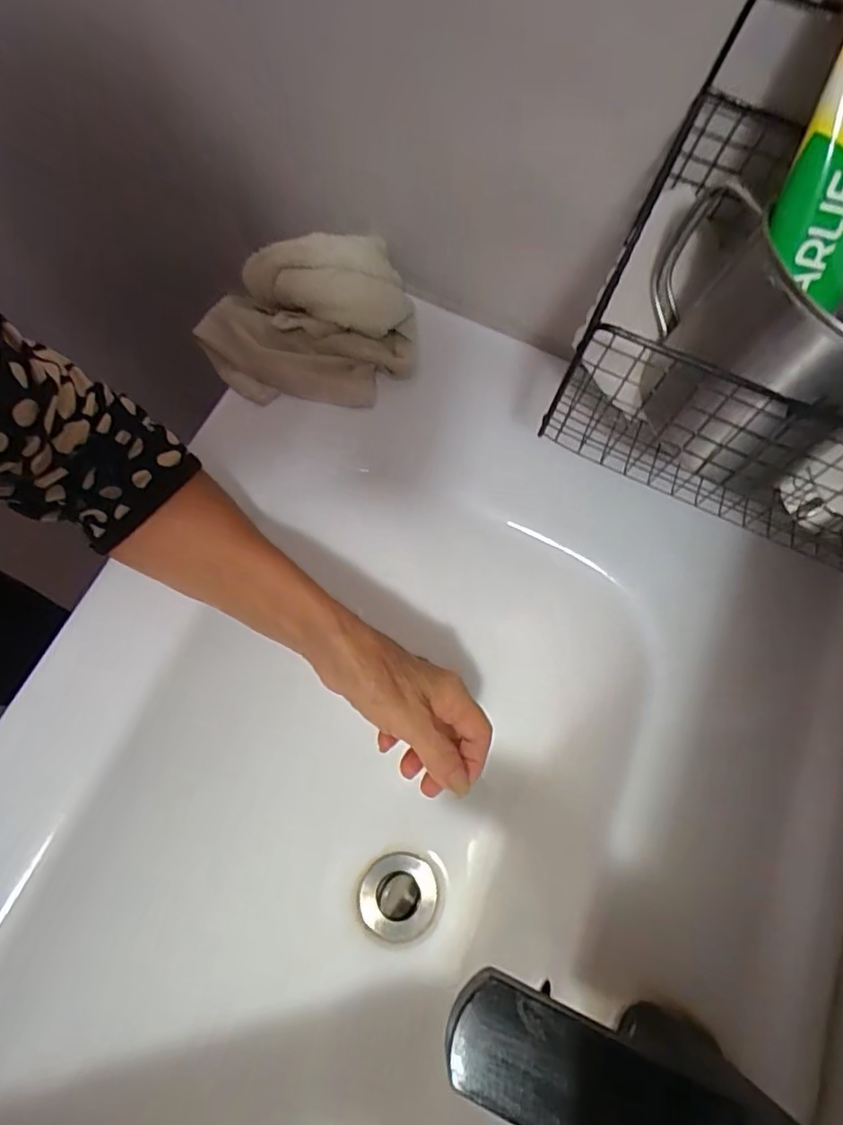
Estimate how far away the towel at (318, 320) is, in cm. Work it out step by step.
Opposite edges: (193, 332), (417, 332)
Actual size ≈ 15.7 cm
Size in pixels = 417 − 193 = 224 px
Focal length ≈ 610 px
Distance from the camera = focal length × actual size / size in pixels = 610 × 15.7 / 224 = 42.8 cm
